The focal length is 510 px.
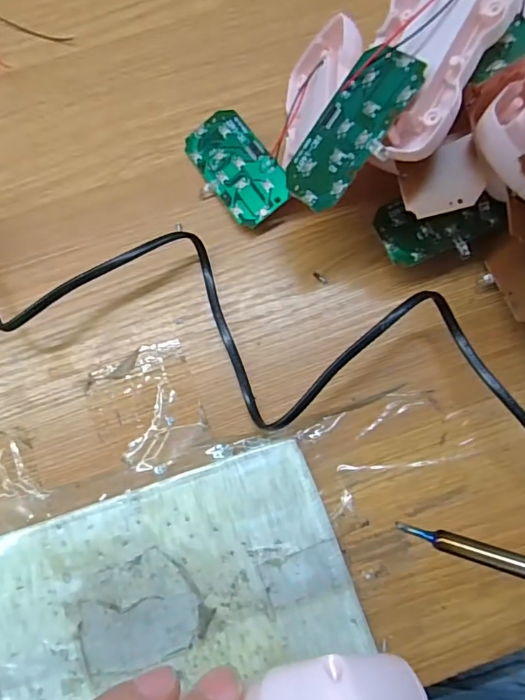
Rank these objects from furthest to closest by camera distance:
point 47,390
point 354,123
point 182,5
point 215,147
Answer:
1. point 182,5
2. point 215,147
3. point 47,390
4. point 354,123

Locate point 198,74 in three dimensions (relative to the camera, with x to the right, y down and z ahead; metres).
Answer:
(-0.040, -0.169, 0.329)

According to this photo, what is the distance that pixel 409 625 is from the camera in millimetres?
244

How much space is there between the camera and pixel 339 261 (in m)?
0.299

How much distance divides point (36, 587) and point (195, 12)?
35.2 centimetres

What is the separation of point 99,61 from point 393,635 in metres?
0.373

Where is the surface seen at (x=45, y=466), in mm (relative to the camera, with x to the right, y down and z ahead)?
(-116, 64, 266)

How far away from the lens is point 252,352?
0.283 m

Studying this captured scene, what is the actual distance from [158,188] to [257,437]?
0.159 metres

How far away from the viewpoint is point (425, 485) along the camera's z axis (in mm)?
265

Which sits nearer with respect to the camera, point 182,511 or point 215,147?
point 182,511

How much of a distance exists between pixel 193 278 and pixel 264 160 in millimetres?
78

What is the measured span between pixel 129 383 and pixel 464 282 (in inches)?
7.77

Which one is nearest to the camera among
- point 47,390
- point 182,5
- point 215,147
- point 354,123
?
point 354,123

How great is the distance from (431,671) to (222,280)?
0.755ft

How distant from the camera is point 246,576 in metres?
0.246

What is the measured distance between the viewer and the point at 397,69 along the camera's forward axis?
235 millimetres

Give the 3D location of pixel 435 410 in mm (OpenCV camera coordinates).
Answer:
(94, 35, 276)

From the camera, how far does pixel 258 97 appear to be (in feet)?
1.075

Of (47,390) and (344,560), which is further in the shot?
(47,390)

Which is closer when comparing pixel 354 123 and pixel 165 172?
pixel 354 123

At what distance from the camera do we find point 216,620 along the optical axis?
240mm

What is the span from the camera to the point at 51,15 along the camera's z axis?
1.114 ft
